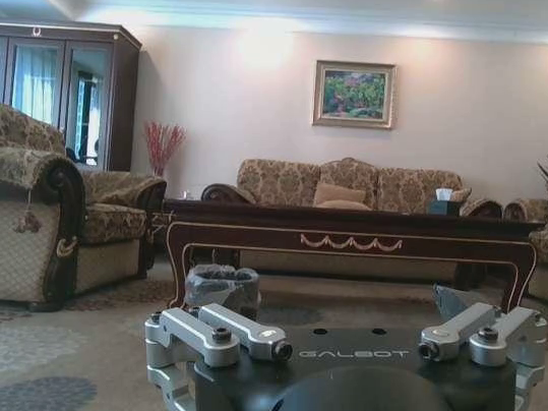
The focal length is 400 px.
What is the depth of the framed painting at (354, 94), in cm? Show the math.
Real size ≈ 79.5 cm
Edges: (315, 92), (394, 97)
Size in the image = √((394 - 315)² + (97 - 92)²) = 79 px
Distance from the camera = focal length · real size / size in the image = 400 · 79.5 / 79 = 402.5 cm
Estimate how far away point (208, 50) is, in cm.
405.0
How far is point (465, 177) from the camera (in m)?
3.955
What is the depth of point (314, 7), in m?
3.993
